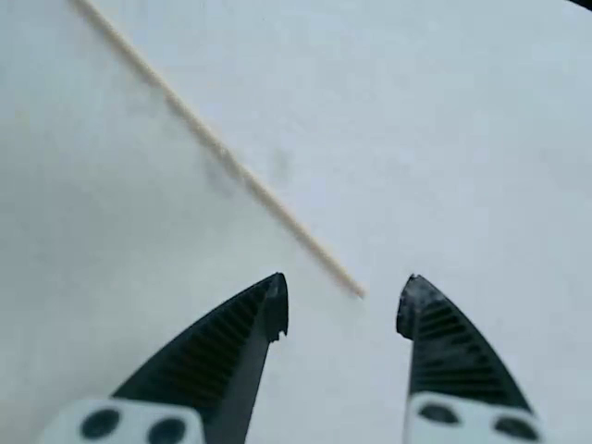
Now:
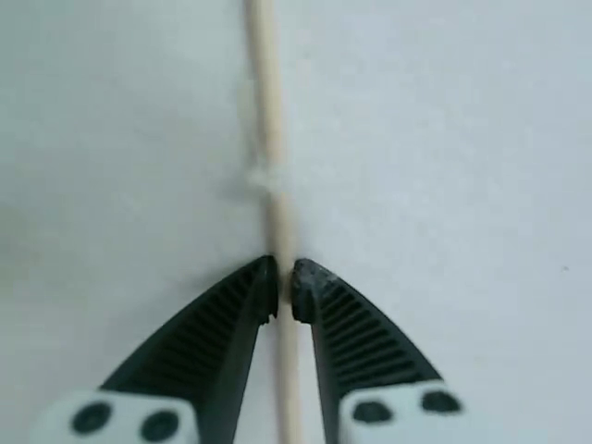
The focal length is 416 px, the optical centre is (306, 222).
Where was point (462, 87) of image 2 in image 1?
[348, 266]
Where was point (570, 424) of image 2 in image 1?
out of view
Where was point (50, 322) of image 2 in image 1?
out of view
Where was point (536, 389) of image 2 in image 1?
out of view
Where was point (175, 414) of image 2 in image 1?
on the gripper
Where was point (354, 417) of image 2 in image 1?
on the gripper
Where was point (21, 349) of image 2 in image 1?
out of view
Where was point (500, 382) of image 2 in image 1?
out of view
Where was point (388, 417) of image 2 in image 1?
on the gripper
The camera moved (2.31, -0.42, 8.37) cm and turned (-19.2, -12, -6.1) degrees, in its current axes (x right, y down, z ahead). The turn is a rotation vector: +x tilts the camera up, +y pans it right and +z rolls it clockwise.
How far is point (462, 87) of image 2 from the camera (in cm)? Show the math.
Same point in image 1: (348, 266)
Lens distortion: small
Without the rotation = (348, 266) rotated by (19.2, 12, 6.1) degrees = (444, 133)
Disparity in y = 133 - 87 = 46 px
Pixels from centre = 133 - 222 = -89 px
Depth = (focal length * move down - pixels from centre * move ahead) / disparity = (416 * (-0.42) - (-89) * 8.37) / 46 = (-174.72 - (-744.93)) / 46 = 570.21 / 46 = 12.4 cm
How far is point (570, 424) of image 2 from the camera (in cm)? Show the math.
Same point in image 1: out of view, so can't triangulate
Depth by eye ≈ 17.1 cm
